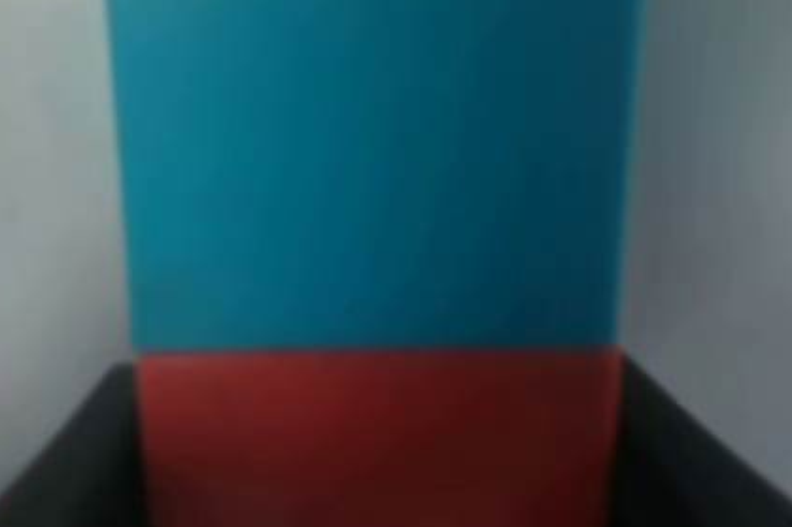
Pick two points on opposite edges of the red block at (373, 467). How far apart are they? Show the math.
Actual span ≈ 4.2 cm
Endpoints: (148, 467), (609, 467)
Apparent span = 609 − 148 = 461 px
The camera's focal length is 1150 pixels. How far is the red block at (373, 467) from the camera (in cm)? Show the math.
Distance from the camera = focal length × actual span ÷ apparent span = 1150 × 4.2 ÷ 461 = 10.5 cm
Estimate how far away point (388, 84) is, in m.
0.10
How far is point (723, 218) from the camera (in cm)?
13.1
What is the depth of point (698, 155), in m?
0.13
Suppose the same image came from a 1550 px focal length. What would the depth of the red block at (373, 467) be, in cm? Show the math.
Distance from the camera = focal length × actual span ÷ apparent span = 1550 × 4.2 ÷ 461 = 14.1 cm
